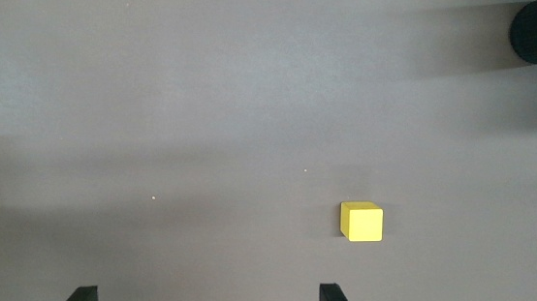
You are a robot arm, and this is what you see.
| breadth of the yellow block (inches) | 2.4 |
| the yellow block distance to camera (inches) | 22.0 |
